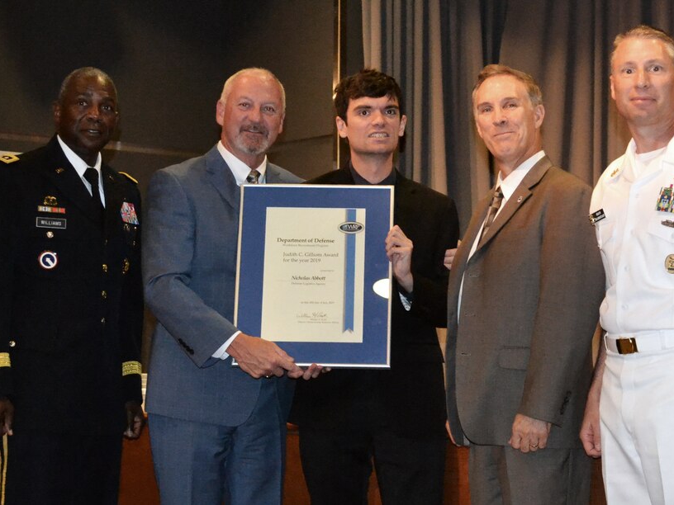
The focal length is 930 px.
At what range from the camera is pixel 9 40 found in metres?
4.79

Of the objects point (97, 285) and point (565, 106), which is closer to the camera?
point (97, 285)

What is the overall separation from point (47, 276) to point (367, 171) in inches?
41.2

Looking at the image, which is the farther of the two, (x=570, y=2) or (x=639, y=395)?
(x=570, y=2)

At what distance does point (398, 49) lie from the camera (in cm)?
517

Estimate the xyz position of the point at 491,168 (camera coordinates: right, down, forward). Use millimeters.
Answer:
(841, -458, 5050)

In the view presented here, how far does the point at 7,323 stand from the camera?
8.80ft

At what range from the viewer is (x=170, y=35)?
5376 mm

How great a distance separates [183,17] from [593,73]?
235cm

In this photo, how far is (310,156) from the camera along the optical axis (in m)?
5.32

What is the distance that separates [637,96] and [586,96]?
7.64 ft

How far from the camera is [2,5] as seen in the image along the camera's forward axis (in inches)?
188

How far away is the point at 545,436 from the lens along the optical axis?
2.51 meters

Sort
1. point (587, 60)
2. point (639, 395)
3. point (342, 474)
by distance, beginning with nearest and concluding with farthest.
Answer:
point (639, 395) < point (342, 474) < point (587, 60)

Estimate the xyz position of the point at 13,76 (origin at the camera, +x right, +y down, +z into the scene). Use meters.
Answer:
(-1.65, -0.90, 4.83)

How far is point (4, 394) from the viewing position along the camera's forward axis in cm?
263

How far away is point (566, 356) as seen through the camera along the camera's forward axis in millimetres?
2498

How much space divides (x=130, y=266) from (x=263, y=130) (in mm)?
612

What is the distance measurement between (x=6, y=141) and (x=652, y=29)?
3487mm

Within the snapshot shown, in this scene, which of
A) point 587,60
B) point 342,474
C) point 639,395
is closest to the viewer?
point 639,395

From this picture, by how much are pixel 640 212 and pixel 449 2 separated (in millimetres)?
2923

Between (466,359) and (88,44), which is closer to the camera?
(466,359)

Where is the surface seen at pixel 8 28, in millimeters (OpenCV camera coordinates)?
(-1658, -1134, 4785)
